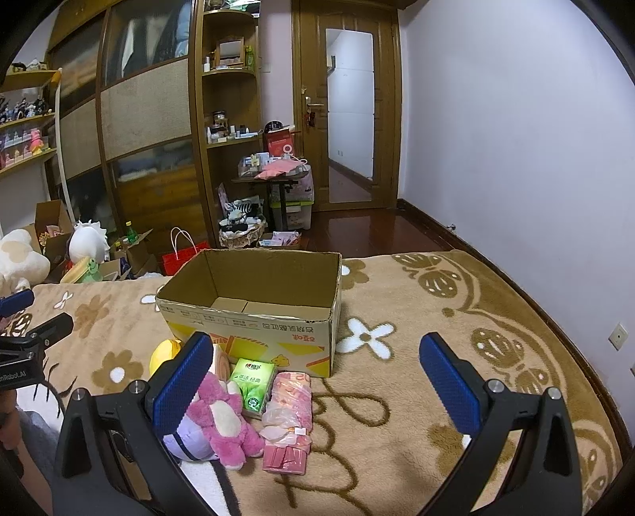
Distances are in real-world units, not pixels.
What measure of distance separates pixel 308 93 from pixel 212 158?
3.118 ft

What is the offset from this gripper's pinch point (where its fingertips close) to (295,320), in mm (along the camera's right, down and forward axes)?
(-23, 21, 116)

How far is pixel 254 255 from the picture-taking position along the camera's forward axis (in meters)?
0.382

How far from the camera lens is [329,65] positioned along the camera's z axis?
1.499 m

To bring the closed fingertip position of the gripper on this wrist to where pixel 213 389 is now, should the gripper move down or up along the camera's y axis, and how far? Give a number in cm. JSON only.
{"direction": "down", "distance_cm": 9.2}

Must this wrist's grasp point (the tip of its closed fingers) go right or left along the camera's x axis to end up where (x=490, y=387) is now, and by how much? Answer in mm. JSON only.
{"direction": "right", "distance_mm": 56}

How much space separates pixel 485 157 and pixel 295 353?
1466 millimetres

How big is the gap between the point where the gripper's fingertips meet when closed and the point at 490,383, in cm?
9.0

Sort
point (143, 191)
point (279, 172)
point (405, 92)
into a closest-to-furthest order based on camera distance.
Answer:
1. point (279, 172)
2. point (143, 191)
3. point (405, 92)

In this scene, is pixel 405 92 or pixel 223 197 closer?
pixel 223 197

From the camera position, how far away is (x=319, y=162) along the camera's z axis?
187.1cm

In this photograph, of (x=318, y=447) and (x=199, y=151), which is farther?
(x=199, y=151)

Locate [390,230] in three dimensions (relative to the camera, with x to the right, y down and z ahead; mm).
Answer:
(576, -256, 1837)

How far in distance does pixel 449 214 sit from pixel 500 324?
1.415 metres

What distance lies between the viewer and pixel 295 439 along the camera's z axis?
20.7 cm

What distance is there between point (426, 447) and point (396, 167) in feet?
7.162

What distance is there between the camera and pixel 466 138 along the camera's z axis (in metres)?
1.173

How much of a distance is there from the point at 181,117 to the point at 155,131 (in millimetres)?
179

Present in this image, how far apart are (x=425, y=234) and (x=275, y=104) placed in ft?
5.040

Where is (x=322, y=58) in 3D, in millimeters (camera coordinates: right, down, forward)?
(45, -1606, 1425)

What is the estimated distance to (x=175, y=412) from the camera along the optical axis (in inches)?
2.45

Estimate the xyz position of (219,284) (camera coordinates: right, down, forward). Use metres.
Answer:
(-0.180, 0.040, 0.428)

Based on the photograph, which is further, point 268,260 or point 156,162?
point 156,162

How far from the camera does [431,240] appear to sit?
1693mm

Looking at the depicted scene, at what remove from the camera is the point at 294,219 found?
1.662m

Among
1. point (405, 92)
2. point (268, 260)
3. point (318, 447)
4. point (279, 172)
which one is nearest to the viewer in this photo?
point (318, 447)

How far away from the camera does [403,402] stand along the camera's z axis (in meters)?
0.252
